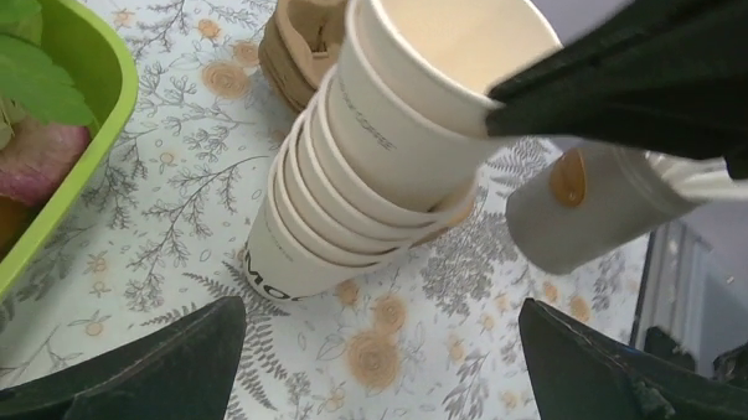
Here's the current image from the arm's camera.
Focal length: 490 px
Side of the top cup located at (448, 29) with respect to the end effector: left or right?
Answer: Right.
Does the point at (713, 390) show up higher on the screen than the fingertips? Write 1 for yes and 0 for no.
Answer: 0.
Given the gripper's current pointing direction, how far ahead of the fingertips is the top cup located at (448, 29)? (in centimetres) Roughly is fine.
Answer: The top cup located at (448, 29) is 14 centimetres ahead.
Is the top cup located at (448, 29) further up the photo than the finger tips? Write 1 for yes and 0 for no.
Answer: 1.
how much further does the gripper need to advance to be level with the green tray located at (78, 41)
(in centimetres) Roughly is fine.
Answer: The green tray located at (78, 41) is 21 centimetres ahead.
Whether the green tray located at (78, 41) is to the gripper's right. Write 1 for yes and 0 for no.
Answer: 0
